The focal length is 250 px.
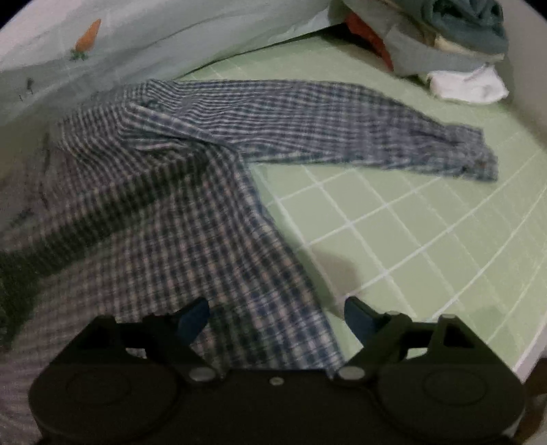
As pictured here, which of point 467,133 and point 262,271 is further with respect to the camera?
point 467,133

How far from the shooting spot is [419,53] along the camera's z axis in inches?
10.06

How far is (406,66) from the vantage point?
11.13 inches

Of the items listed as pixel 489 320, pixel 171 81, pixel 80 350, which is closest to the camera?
pixel 80 350

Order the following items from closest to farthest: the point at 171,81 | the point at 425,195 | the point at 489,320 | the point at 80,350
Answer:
the point at 80,350
the point at 489,320
the point at 425,195
the point at 171,81

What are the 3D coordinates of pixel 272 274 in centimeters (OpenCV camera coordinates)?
(-0.4, 2.3, 15.9)

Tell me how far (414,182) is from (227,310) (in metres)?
0.188

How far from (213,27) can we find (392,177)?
0.366m

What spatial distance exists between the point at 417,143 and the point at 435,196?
6.2 centimetres

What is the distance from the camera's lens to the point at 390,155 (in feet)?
0.689

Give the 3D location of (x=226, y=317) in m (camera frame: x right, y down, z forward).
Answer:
(-0.032, 0.049, 0.150)

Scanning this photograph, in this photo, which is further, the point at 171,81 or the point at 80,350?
the point at 171,81

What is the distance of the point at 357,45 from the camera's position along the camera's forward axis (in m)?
0.403

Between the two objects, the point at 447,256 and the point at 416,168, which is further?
the point at 416,168

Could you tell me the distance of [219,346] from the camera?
5.56 inches

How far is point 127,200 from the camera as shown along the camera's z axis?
19.4 centimetres

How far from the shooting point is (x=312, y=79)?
311 millimetres

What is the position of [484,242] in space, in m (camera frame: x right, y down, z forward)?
(0.178, 0.003, 0.166)

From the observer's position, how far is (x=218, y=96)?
29.7cm

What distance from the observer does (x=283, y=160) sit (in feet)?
0.719

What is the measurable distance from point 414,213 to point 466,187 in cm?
8.0

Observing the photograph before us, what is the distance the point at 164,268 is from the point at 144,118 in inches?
6.83

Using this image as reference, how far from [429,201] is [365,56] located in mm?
359
